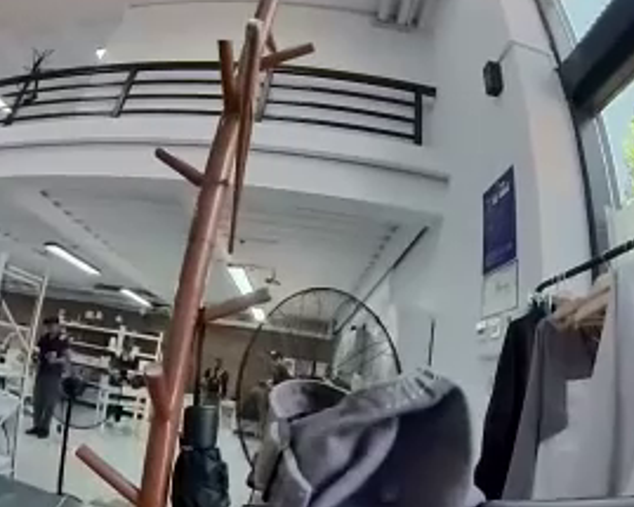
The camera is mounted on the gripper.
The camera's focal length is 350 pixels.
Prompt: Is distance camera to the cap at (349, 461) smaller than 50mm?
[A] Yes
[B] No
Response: B

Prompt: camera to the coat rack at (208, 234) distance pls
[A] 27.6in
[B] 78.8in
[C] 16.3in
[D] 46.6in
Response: C

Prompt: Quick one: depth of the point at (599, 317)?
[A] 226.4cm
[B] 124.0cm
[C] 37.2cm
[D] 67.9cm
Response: D

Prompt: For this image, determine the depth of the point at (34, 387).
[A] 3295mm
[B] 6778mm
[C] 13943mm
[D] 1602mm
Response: A

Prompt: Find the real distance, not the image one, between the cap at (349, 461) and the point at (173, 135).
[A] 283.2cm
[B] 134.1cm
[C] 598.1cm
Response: A

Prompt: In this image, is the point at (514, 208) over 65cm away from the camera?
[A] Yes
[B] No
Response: A

